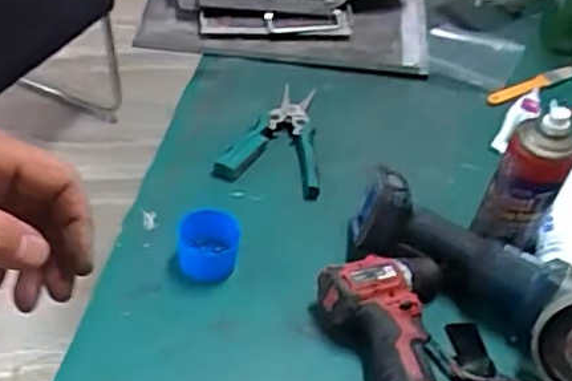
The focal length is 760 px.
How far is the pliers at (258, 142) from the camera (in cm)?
93.8
